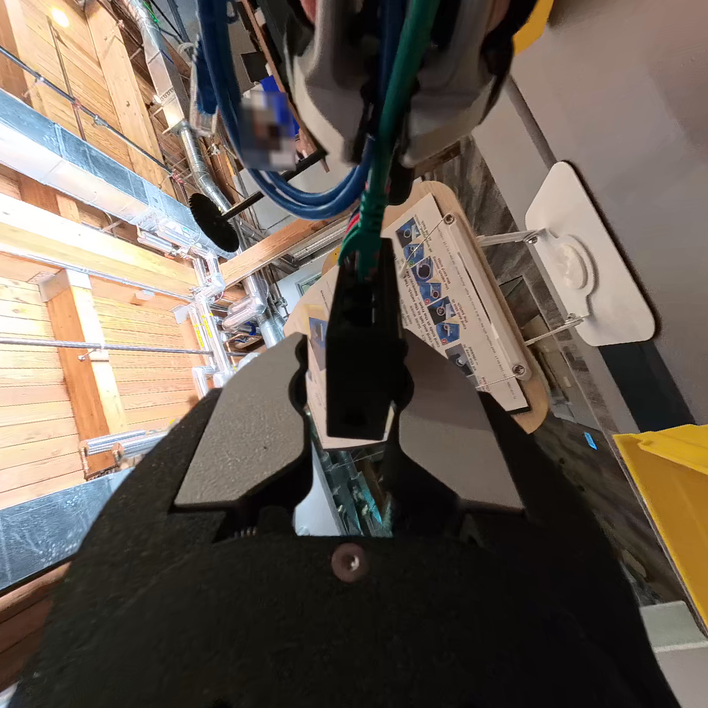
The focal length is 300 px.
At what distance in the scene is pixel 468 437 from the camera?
0.253 feet

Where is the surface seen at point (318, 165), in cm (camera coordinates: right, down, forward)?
(-59.6, -315.8, 497.4)

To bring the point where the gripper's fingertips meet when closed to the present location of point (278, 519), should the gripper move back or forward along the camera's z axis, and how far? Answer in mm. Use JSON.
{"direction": "back", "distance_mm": 86}

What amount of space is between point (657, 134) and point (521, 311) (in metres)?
3.15

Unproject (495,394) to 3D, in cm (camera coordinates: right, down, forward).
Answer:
(16.8, 4.8, 35.3)

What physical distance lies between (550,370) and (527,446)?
3.33 metres

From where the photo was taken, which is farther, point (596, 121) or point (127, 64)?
point (127, 64)

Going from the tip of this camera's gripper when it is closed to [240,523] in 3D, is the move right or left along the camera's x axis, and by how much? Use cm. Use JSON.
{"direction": "left", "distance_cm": 2.3}

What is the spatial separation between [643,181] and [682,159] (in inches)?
1.52

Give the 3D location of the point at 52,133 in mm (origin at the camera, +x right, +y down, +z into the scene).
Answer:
(-1993, -1455, 1962)

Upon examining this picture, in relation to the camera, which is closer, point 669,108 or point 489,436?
point 489,436

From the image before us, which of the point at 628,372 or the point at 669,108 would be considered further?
the point at 628,372

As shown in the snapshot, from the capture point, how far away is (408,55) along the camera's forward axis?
7.3cm

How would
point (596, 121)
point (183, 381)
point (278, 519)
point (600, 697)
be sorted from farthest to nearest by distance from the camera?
1. point (183, 381)
2. point (596, 121)
3. point (278, 519)
4. point (600, 697)

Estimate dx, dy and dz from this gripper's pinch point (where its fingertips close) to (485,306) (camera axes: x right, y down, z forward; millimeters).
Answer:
(148, -45, 188)

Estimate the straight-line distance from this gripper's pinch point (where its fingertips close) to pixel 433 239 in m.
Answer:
0.29

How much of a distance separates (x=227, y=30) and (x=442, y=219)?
0.980ft

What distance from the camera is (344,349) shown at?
3.78 inches

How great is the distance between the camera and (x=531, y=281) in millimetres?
2449

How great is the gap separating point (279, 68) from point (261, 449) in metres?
2.64

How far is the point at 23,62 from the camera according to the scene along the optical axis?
229.8 cm

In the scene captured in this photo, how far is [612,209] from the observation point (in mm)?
301

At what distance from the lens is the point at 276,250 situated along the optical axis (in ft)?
10.30

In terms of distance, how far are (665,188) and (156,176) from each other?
484.1 centimetres

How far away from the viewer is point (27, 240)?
1.92 m

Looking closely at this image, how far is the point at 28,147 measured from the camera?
1823mm

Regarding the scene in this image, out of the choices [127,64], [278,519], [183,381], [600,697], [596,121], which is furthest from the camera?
[127,64]
